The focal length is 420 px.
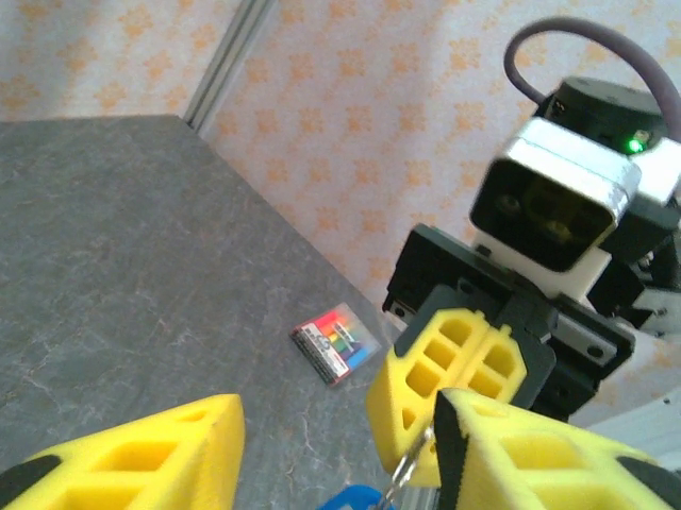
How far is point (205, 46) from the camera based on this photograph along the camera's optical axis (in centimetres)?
74.4

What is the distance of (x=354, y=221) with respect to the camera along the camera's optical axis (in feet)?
2.654

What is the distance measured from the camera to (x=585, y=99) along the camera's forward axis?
0.196 meters

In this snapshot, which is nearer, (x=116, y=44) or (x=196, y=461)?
(x=196, y=461)

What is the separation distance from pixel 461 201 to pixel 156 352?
530mm

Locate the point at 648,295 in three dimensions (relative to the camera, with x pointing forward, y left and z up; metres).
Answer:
(0.229, -0.173, -0.022)

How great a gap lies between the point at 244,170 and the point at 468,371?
0.787m

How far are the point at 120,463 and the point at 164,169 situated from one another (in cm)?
67.2

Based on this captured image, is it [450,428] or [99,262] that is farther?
[99,262]

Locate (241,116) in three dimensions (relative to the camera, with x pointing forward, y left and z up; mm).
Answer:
(831, 188, 278)

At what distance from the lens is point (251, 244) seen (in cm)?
67.8

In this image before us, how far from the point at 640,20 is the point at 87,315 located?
0.776m

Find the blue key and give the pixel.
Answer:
(351, 497)

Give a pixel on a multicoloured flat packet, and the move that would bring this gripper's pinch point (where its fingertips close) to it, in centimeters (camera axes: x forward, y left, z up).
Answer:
(335,340), offset (52.4, 0.1, -9.0)

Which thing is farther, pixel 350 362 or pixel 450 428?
pixel 350 362

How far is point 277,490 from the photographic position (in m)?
0.427

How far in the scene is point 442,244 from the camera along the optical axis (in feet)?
0.597

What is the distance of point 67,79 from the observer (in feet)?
1.888

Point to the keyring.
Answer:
[410, 468]

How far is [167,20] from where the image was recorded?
2.080ft
